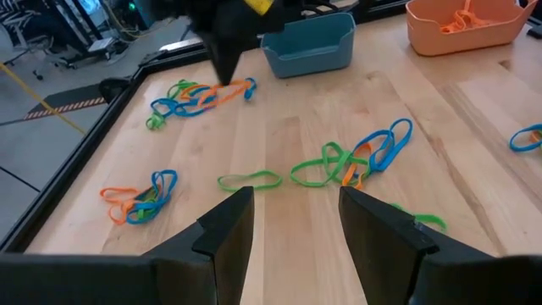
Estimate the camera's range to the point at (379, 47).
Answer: approx. 48.1 cm
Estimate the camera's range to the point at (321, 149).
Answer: approx. 33.4 cm
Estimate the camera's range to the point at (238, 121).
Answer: approx. 42.1 cm
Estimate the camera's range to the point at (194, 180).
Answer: approx. 34.9 cm
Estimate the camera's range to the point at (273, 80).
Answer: approx. 48.9 cm
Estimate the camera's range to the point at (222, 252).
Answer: approx. 6.2 cm
